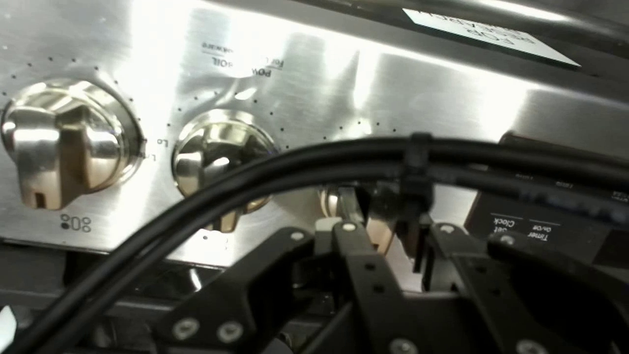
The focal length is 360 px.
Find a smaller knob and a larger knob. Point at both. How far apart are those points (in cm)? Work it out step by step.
Smaller knob: at (221, 152), depth ≈ 15.0 cm
Larger knob: at (73, 142), depth ≈ 14.6 cm
Offset in the image plane ≈ 5.9 cm
Depth offset = 15.0 - 14.6 = 0.4 cm
Straight-line distance = √(offset in the image plane² + depth offset²) = √(5.9² + 0.4²) = 5.9 cm
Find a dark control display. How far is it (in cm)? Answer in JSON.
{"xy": [516, 221], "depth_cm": 20.9}
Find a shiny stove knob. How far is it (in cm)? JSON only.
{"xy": [379, 232], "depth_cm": 16.7}
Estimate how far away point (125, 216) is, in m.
0.19
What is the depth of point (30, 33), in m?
0.15
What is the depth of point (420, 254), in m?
0.15
